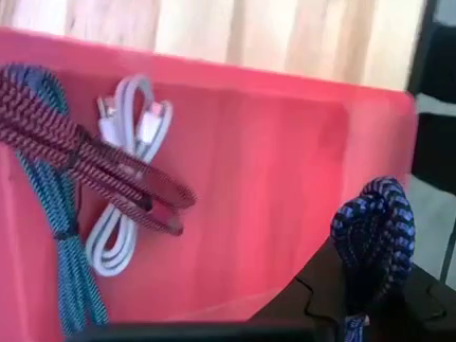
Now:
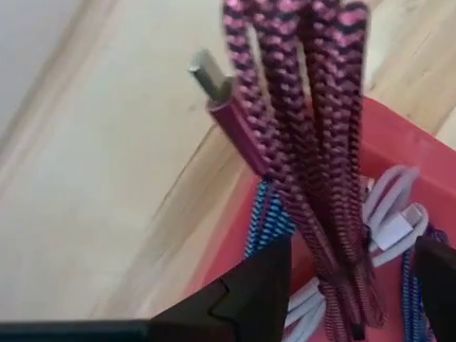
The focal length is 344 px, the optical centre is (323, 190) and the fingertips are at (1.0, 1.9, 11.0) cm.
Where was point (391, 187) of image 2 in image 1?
[125, 97]
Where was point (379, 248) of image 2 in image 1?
[144, 143]
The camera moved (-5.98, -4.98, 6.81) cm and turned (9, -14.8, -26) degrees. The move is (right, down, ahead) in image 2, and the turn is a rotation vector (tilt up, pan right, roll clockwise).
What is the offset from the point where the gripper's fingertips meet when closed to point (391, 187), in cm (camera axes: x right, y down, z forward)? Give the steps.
Same point in image 1: (125, 97)
Lens distortion: small
Without the rotation = (125, 97) rotated by (-9, 14.8, 26) degrees = (273, 109)
Disparity in x = 273 - 391 = -118 px
Pixels from centre = 273 - 323 = -50 px
Depth = (focal length * move right - pixels from centre * move ahead) / disparity = (344 * (-5.98) - (-50) * 6.81) / (-118) = (-2057.12 - (-340.5)) / (-118) = -1716.62 / (-118) = 14.5 cm
Right of the camera = (x - centre x) * depth / focal length = (391 - 323) * 14.5 / 344 = 2.9 cm
Down from the camera = (y - centre y) * depth / focal length = (187 - 190) * 14.5 / 344 = -0.1 cm
From the fingertips = (right, down, depth) - fingertips = (2.9, -0.1, 14.5) - (1.0, 1.9, 11.0) = (1.9, -2.0, 3.5) cm
Between the fingers? no
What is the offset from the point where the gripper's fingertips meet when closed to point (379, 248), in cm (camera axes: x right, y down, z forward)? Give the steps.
Same point in image 1: (144, 143)
Lens distortion: small
Without the rotation = (144, 143) rotated by (-9, 14.8, 26) degrees = (268, 150)
Disparity in x = 268 - 379 = -111 px
Pixels from centre = 268 - 323 = -55 px
Depth = (focal length * move right - pixels from centre * move ahead) / disparity = (344 * (-5.98) - (-55) * 6.81) / (-111) = (-2057.12 - (-374.55)) / (-111) = -1682.57 / (-111) = 15.2 cm
Right of the camera = (x - centre x) * depth / focal length = (379 - 323) * 15.2 / 344 = 2.5 cm
Down from the camera = (y - centre y) * depth / focal length = (248 - 190) * 15.2 / 344 = 2.6 cm
From the fingertips = (right, down, depth) - fingertips = (2.5, 2.6, 15.2) - (1.0, 1.9, 11.0) = (1.5, 0.7, 4.2) cm
Between the fingers? no
